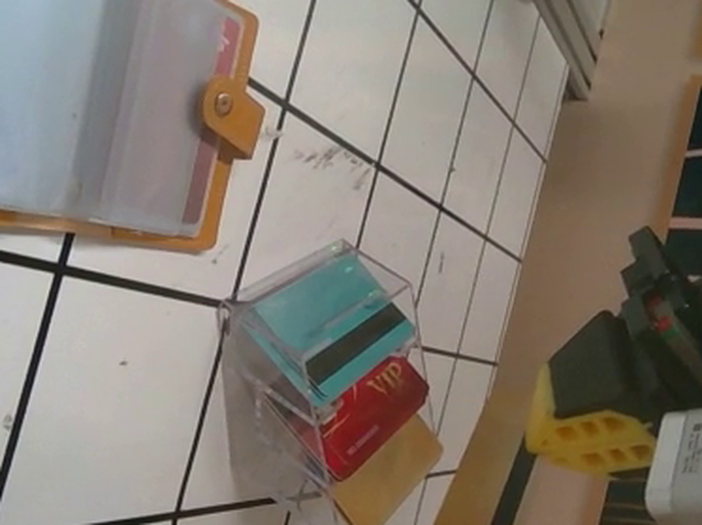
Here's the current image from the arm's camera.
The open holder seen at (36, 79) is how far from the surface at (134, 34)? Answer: approximately 4.0 centimetres
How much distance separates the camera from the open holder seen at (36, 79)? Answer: approximately 23.1 centimetres
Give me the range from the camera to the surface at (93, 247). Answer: approximately 27.7 centimetres
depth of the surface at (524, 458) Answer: approximately 33.4 centimetres
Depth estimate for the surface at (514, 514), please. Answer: approximately 32.2 centimetres
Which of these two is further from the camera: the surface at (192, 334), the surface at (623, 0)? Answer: the surface at (623, 0)
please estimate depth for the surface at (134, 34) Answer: approximately 25.5 centimetres
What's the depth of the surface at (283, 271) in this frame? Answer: approximately 38.1 centimetres
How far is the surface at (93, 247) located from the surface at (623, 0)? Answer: approximately 70.0 centimetres
